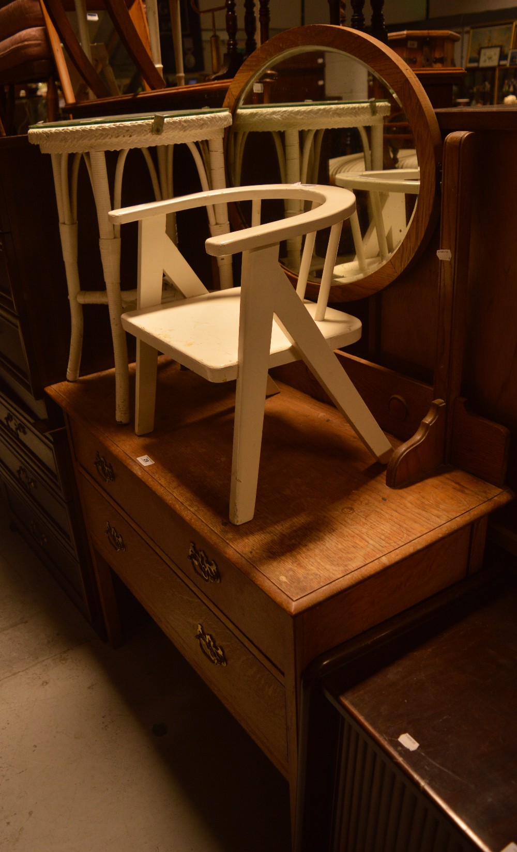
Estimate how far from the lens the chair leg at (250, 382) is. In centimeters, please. 147 centimetres
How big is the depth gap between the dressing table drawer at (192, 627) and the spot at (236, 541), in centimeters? 26 centimetres
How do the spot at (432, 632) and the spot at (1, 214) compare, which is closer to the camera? the spot at (432, 632)
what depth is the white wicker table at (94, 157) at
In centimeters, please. 170 centimetres
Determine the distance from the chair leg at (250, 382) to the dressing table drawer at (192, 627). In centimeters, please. 56 centimetres
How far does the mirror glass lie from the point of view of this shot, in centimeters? 177 centimetres
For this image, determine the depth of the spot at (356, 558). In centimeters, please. 146 centimetres
